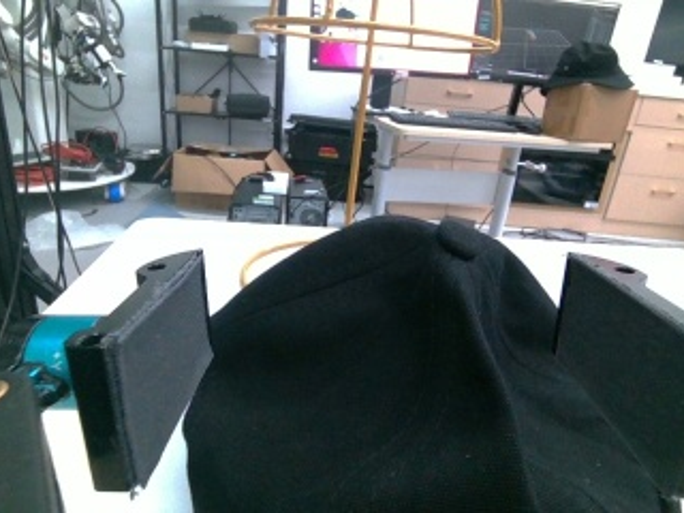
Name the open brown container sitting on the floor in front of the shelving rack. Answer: It is a cardboard box.
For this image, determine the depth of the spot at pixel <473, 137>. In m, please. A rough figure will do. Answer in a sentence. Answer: From the look of it, the spot at pixel <473, 137> is 1.5 m from the camera.
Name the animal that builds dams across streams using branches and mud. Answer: The beaver builds dams across streams using branches and mud.
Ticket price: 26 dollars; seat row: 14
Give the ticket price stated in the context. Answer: 26 dollars
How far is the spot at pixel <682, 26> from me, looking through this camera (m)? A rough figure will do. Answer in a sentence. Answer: From the look of it, the spot at pixel <682, 26> is 2.8 m from the camera.
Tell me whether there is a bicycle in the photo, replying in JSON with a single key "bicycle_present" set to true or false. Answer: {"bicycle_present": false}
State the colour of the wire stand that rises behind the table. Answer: The wire stand is a golden yellow-orange colour.
